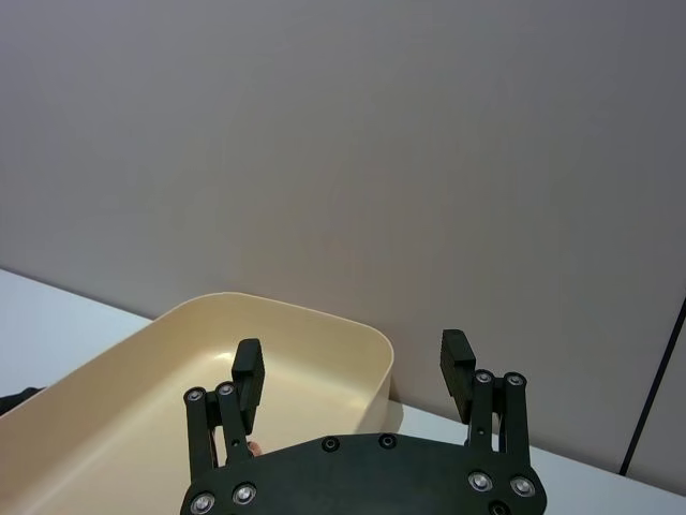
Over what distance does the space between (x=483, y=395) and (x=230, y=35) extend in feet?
1.122

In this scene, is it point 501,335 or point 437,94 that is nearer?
point 437,94

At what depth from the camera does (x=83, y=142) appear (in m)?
0.496

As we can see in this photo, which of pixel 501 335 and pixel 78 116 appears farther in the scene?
pixel 78 116

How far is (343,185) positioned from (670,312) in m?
0.254

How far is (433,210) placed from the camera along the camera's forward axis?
0.333m

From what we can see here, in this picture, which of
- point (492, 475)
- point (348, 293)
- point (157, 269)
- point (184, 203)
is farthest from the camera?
point (157, 269)

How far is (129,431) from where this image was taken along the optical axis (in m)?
0.395

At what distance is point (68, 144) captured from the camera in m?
0.511

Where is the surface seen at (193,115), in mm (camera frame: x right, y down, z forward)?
(-143, -137, 404)

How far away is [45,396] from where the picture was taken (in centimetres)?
33.9

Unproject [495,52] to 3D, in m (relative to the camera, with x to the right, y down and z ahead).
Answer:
(0.099, -0.132, 0.270)

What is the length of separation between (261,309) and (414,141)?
0.821 ft

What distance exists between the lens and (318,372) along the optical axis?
1.476 feet

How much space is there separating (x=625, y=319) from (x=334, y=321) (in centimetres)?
24.5

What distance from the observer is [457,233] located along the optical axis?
332 mm

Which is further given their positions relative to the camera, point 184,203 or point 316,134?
point 184,203

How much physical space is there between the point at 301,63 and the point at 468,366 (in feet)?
0.895

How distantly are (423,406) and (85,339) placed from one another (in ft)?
1.434

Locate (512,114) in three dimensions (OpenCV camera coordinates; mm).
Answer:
(113, -96, 279)

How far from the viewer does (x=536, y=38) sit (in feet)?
0.842

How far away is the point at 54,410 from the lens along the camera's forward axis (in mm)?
346

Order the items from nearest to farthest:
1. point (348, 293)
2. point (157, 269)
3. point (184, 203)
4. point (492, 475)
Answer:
point (492, 475) → point (348, 293) → point (184, 203) → point (157, 269)
